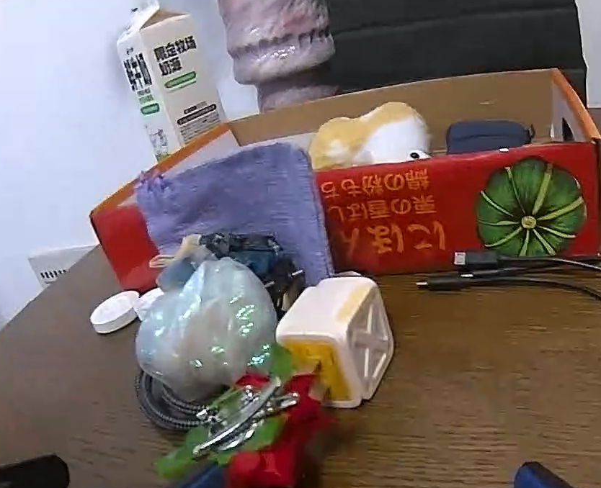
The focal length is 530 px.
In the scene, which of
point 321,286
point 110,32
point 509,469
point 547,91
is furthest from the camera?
point 110,32

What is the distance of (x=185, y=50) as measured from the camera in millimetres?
566

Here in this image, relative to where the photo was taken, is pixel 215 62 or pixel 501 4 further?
pixel 215 62

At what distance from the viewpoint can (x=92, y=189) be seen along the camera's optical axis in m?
1.01

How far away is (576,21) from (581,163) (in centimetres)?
27.6

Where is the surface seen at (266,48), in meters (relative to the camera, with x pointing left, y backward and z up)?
(0.042, -0.571, 0.219)

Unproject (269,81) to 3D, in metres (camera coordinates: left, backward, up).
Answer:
(0.039, -0.606, 0.190)

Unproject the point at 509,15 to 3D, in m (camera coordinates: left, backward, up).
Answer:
(-0.188, -0.454, 0.227)

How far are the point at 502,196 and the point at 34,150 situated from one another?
1055 millimetres

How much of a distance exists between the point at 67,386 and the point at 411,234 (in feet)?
0.75

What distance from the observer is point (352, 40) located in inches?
21.16

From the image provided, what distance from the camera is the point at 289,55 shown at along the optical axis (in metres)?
0.57

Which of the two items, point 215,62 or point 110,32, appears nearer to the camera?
point 215,62

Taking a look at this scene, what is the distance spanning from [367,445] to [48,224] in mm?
1132

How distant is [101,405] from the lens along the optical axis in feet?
0.91

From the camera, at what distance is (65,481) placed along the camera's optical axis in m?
0.18

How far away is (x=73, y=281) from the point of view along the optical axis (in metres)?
0.48

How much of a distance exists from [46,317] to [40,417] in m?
0.16

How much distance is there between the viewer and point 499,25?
0.46 meters

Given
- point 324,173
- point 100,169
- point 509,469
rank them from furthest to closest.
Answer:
point 100,169 → point 324,173 → point 509,469

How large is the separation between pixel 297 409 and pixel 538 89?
374 millimetres

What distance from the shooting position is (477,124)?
0.42 meters
